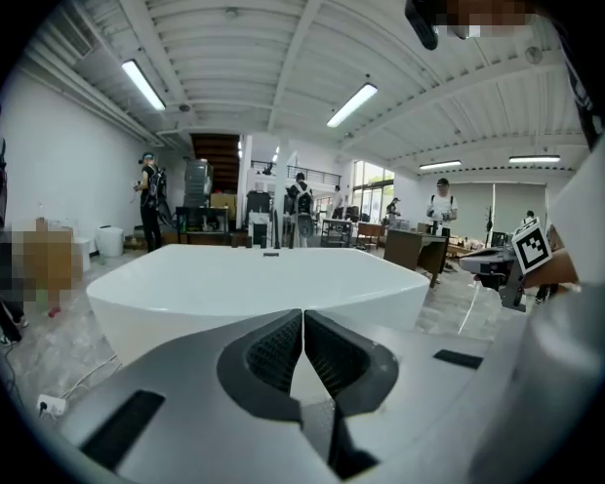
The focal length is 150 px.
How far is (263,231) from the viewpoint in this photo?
279.1 cm

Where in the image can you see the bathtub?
(252, 282)

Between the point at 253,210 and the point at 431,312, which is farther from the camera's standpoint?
the point at 253,210

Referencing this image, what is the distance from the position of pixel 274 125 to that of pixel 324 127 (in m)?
1.094

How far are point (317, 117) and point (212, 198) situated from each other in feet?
8.946

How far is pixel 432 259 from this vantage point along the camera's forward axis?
1647 mm

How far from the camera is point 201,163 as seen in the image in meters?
2.642

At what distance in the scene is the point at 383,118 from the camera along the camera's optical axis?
1.935 m

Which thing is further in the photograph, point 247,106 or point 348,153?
point 348,153

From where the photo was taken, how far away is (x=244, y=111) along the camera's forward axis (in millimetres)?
2172

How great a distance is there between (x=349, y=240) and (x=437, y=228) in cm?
238.0

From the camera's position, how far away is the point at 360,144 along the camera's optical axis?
3.280m

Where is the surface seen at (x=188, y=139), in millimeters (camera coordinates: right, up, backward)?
(-2719, 2447, -2534)

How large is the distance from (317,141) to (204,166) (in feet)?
8.755

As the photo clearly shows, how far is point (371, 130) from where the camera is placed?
2.275 m

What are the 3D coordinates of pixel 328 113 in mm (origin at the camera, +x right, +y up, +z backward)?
(490, 2421, -2213)

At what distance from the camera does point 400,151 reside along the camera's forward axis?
3.147 m

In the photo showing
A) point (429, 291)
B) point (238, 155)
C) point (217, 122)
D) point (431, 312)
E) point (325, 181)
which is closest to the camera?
point (431, 312)
